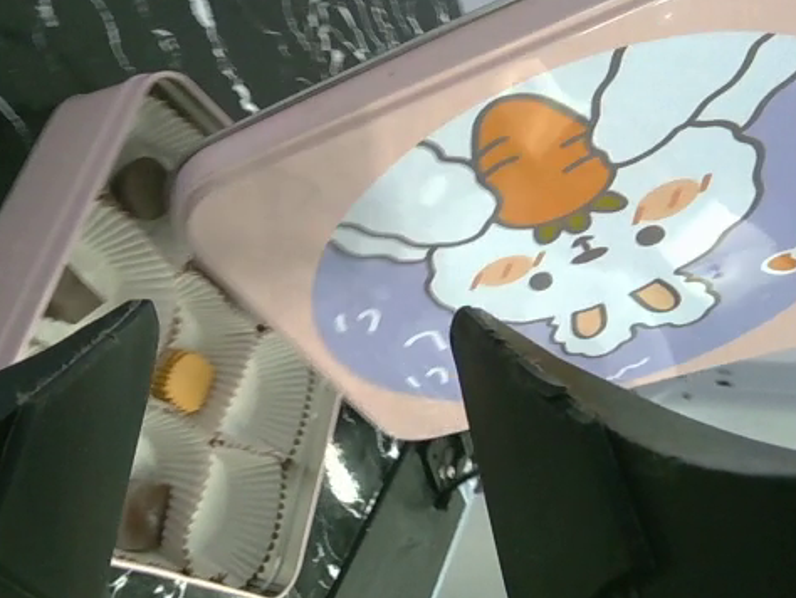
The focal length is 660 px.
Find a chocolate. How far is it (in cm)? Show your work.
Location: (136, 187)
Edges: (138, 158), (138, 219)
Apparent size = 219 − 158 = 61 px
Physical size ≈ 2.7 cm
Depth = focal length × physical size ÷ apparent size = 660 × 2.7 ÷ 61 = 29.2 cm
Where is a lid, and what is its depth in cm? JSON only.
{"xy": [603, 163], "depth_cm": 15.9}
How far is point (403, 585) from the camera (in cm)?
49.8
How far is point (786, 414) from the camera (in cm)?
44.3
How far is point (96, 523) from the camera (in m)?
0.110
